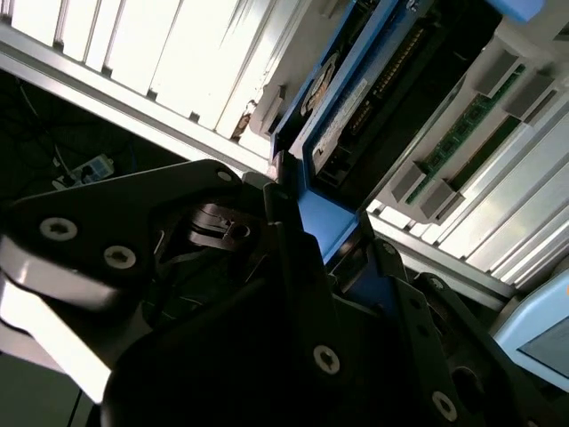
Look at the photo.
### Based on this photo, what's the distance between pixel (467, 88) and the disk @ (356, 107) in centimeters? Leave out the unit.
21

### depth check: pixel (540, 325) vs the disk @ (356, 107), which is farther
pixel (540, 325)

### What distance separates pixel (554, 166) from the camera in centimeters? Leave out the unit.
33

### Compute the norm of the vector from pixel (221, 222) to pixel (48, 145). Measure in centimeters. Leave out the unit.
135

